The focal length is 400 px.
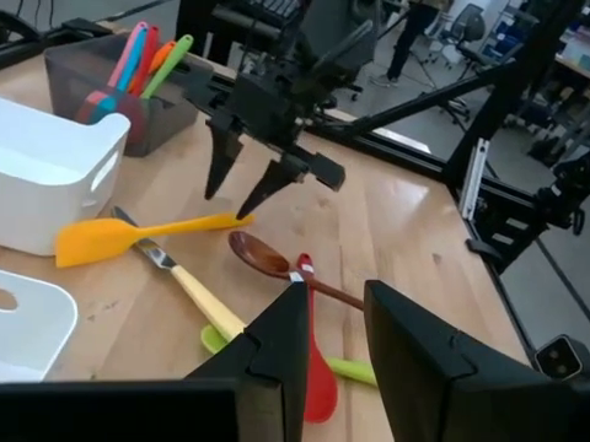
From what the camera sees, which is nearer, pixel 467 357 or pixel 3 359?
pixel 467 357

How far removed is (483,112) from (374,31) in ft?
1.491

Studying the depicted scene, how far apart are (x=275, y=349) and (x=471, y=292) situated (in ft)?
1.630

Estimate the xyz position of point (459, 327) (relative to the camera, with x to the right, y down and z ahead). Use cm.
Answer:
(18.4, 11.9, 44.2)

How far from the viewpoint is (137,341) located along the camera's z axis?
0.981ft

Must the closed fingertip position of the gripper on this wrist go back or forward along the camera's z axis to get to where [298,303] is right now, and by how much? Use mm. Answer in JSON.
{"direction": "back", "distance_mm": 21}

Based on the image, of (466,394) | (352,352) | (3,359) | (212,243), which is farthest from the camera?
(212,243)

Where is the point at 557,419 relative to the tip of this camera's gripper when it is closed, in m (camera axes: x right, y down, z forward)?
(0.014, -0.002, -0.073)

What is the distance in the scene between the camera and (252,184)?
0.528m

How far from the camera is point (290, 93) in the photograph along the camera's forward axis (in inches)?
14.21

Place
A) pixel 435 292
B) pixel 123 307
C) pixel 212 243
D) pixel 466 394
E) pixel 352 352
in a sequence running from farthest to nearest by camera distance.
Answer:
pixel 435 292 > pixel 212 243 > pixel 352 352 > pixel 123 307 > pixel 466 394

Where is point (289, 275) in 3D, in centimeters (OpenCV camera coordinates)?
(-0.5, 5.2, 38.2)

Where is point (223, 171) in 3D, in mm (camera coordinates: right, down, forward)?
(-74, -51, 413)

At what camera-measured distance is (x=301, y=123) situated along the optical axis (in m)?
0.388

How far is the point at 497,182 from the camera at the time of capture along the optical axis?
0.806 m

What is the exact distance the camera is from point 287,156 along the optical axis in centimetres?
38.5

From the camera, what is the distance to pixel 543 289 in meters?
2.190

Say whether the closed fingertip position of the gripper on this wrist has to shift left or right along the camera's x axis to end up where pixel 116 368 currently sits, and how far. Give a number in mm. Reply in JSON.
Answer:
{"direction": "left", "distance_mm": 137}

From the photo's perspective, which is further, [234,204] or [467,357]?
[234,204]

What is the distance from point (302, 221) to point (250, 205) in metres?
0.113

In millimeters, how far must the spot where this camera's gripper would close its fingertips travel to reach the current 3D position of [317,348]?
229

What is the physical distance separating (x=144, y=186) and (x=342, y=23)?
27.3cm

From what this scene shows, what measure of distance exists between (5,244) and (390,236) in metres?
0.429

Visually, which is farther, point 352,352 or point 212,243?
point 212,243

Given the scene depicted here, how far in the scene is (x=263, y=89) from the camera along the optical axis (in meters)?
0.362

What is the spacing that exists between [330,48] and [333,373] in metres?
0.259

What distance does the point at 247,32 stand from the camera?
0.967 meters
